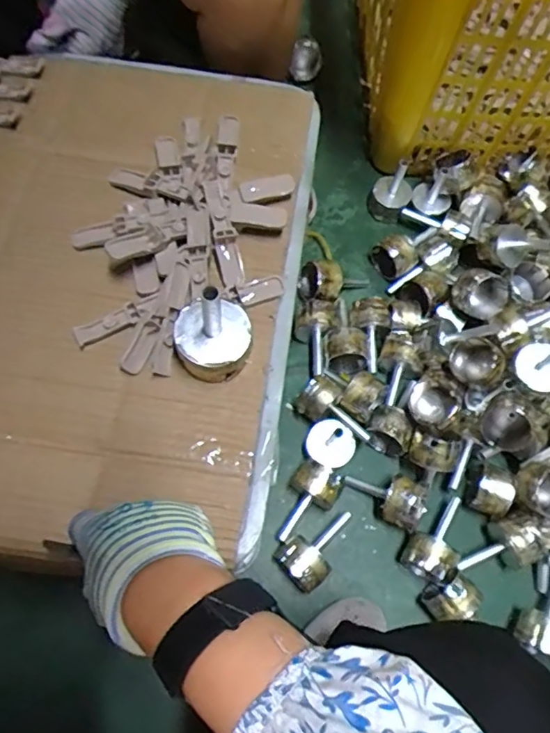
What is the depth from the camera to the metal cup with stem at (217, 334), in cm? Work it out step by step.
Opposite edges: (212, 286), (212, 382)
Physical size across the line of sight ≈ 7.6 cm
Apparent size = 382 - 286 = 96 px
Focal length ≈ 540 px
Distance = focal length × physical size / apparent size = 540 × 7.6 / 96 = 42.8 cm
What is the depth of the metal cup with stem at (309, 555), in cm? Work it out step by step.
Opposite edges: (283, 572), (351, 515)
Physical size across the line of sight ≈ 11.2 cm
Apparent size = √((351 - 283)² + (572 - 515)²) = 89 px
Distance = focal length × physical size / apparent size = 540 × 11.2 / 89 = 68.0 cm
